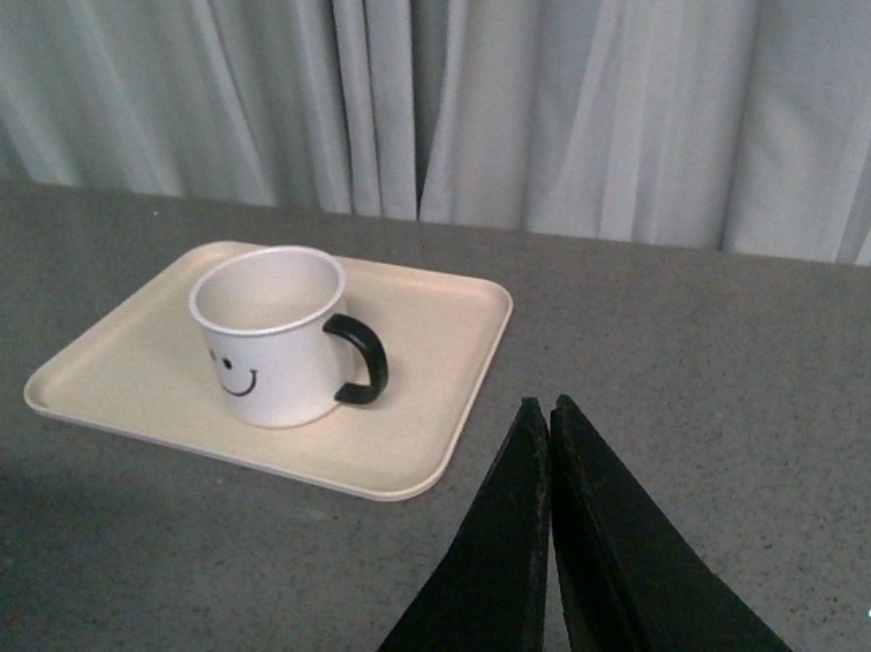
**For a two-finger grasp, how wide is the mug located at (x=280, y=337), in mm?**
The mug located at (x=280, y=337): about 84 millimeters.

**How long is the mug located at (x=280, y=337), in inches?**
I make the mug located at (x=280, y=337) about 4.7 inches.

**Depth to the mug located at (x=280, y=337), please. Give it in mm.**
Roughly 369 millimeters.

